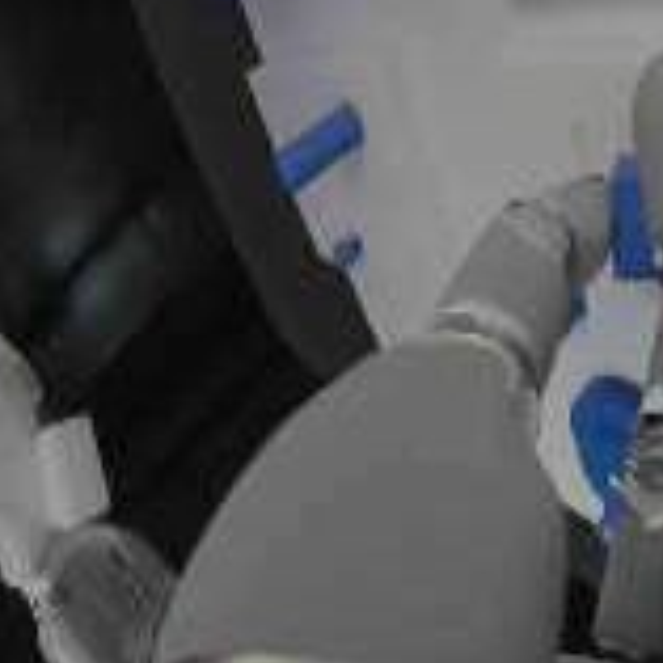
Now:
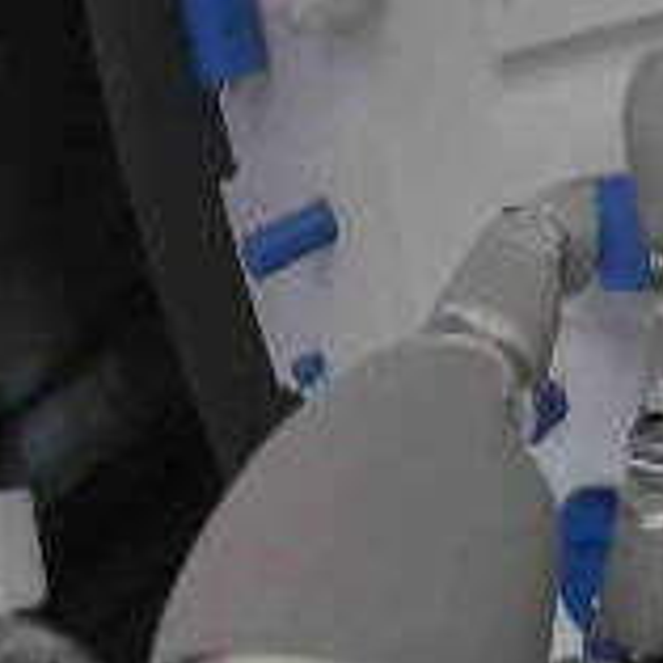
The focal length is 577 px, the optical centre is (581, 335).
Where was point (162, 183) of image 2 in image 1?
[188, 61]
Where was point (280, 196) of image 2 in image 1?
[303, 104]
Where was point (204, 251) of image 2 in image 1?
[237, 122]
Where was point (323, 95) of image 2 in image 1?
[340, 0]
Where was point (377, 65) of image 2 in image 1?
out of view
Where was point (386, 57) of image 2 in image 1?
out of view
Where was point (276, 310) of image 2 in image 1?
[311, 194]
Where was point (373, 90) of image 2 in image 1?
[390, 2]
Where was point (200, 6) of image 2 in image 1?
out of view
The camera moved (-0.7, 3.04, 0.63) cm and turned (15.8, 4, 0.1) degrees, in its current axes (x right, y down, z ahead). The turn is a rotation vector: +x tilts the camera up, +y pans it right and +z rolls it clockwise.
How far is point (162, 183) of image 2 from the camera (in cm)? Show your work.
Same point in image 1: (188, 61)
Lens distortion: too large to triangulate
Depth ~ 40.1 cm
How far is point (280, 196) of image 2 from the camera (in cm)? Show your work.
Same point in image 1: (303, 104)
Lens distortion: too large to triangulate
Depth ~ 24.4 cm
